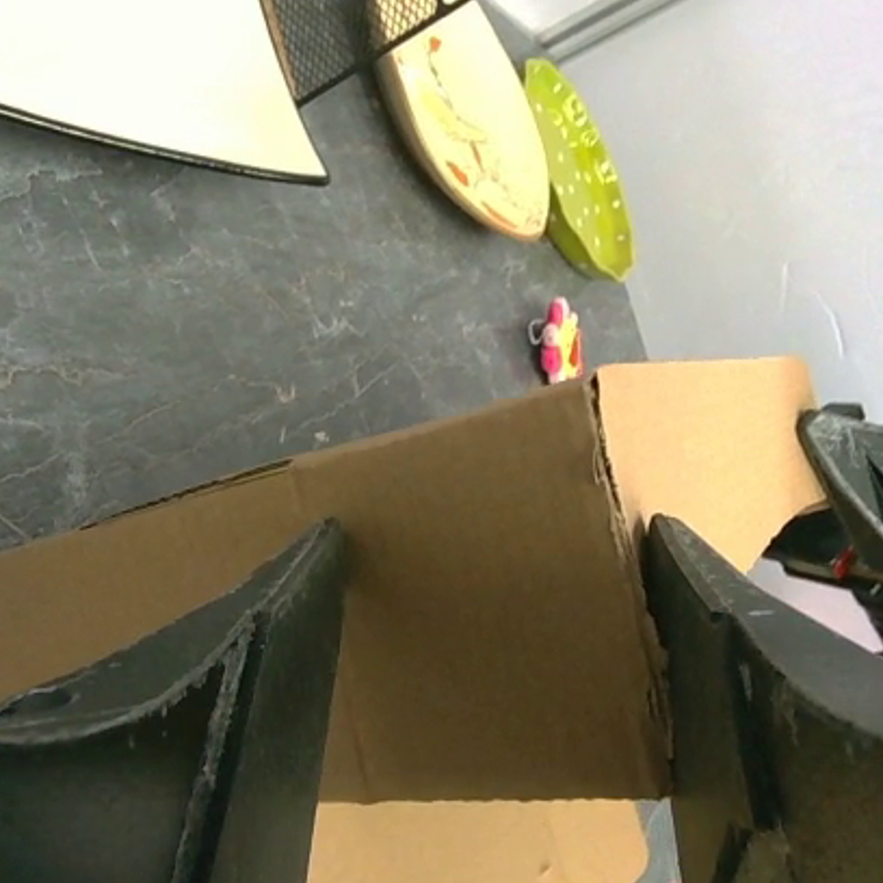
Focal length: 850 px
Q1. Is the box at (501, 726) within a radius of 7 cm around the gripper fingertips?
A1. Yes.

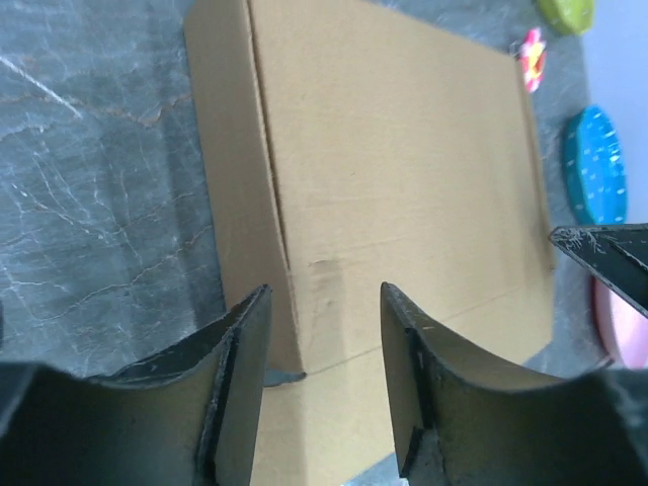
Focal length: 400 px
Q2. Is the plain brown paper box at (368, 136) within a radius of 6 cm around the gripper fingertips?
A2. No.

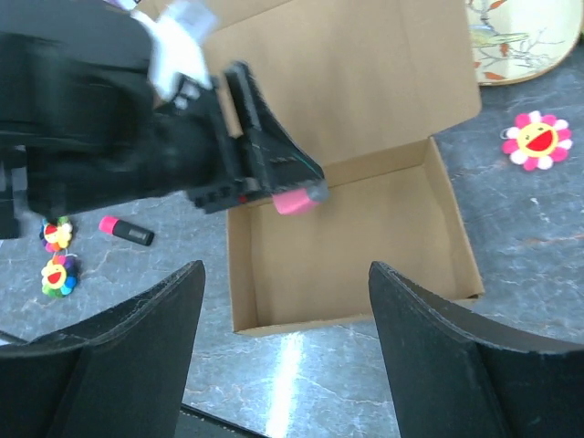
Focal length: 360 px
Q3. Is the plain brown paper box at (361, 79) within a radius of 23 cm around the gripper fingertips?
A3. No.

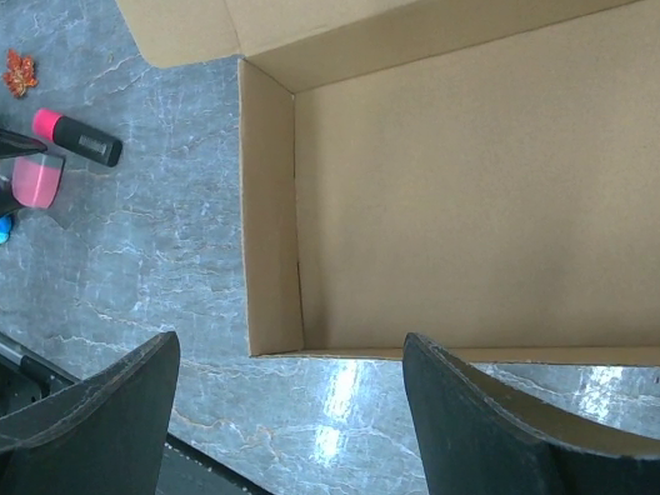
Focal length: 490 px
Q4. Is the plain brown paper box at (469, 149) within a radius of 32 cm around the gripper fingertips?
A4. Yes.

